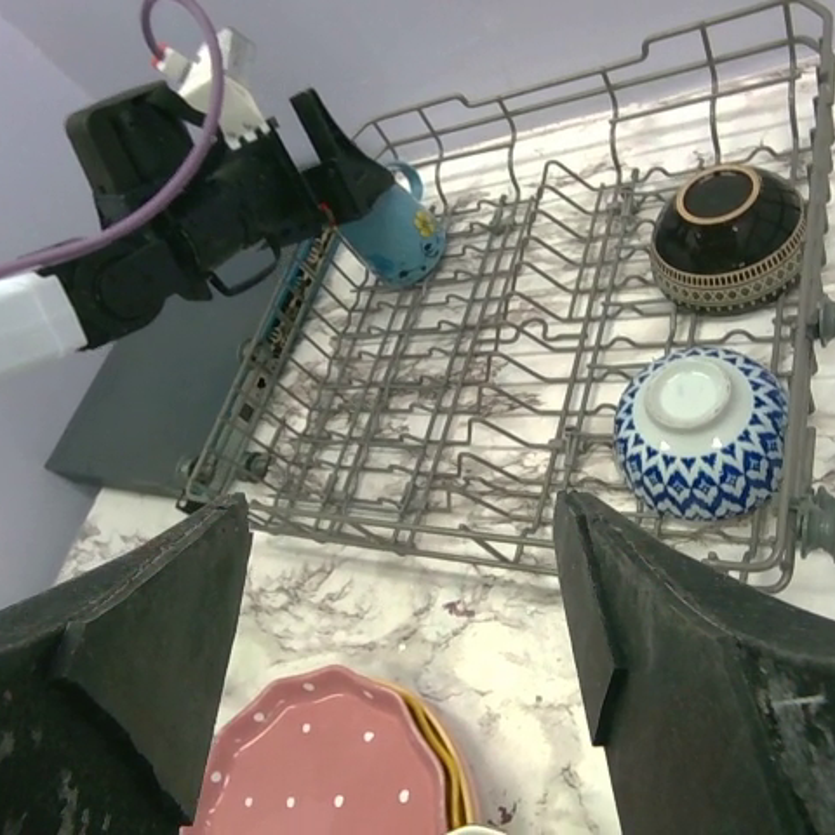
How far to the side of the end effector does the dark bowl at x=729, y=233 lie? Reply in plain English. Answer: For the dark bowl at x=729, y=233: 8.0in to the right.
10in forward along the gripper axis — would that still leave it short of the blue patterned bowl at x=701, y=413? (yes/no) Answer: no
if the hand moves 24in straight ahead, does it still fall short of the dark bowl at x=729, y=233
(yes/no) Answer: no
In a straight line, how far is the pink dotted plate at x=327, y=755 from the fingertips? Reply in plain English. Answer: Looks like 13.4in.
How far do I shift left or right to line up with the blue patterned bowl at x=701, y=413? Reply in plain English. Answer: I'd say 6.4in to the right.
